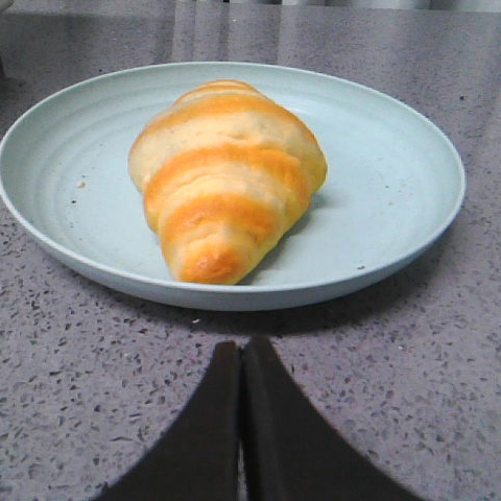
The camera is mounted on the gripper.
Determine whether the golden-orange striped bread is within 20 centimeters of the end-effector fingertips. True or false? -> true
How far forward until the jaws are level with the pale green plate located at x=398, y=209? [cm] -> 12.9
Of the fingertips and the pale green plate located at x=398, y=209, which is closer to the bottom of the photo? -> the fingertips
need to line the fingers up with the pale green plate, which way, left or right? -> right
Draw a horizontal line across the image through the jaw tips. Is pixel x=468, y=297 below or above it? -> above
